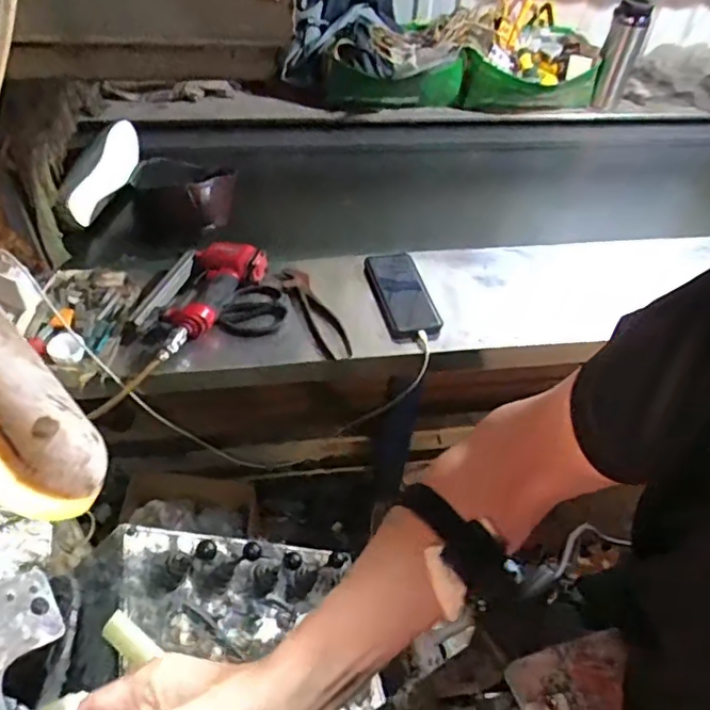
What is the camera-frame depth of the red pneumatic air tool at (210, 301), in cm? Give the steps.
Edges: (156, 356), (265, 253)
Physical span parallel to the image plane ≈ 23.4 cm
Apparent span = √((265 − 156)² + (356 − 253)²) = 150 px
Focal length ≈ 610 px
Depth = focal length × physical span ÷ apparent span = 610 × 23.4 ÷ 150 = 95.2 cm
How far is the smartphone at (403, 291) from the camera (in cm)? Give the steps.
Edges: (376, 255), (415, 340)
Physical span parallel to the image plane ≈ 15.2 cm
Apparent span = √((415 − 376)² + (340 − 255)²) = 94 px
Depth = focal length × physical span ÷ apparent span = 610 × 15.2 ÷ 94 = 98.6 cm
